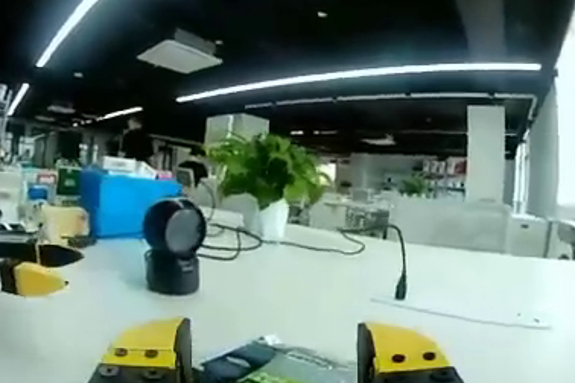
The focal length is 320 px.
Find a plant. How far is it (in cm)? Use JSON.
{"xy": [271, 167], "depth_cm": 89.5}
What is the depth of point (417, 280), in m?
0.573
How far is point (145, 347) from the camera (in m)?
0.080
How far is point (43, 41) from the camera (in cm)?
345.9
